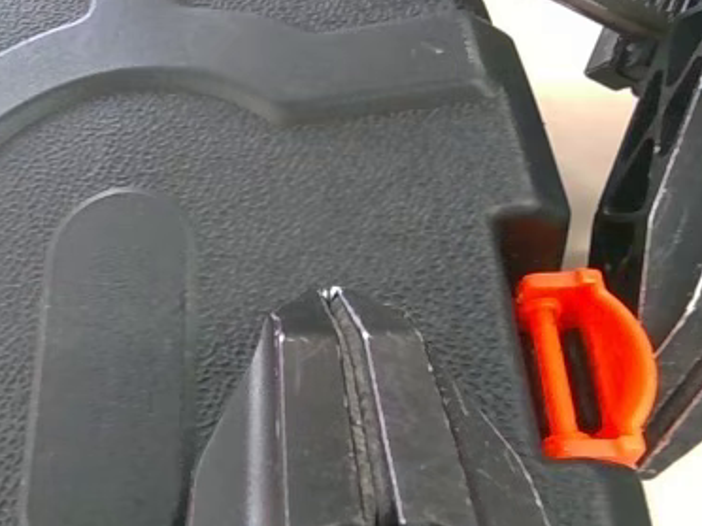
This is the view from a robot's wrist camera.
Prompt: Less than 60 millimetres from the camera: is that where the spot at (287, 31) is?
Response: Nope.

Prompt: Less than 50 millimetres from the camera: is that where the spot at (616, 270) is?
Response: Nope.

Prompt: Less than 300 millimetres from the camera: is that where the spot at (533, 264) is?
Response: Yep.

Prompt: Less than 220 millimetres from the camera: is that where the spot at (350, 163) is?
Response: Yep.

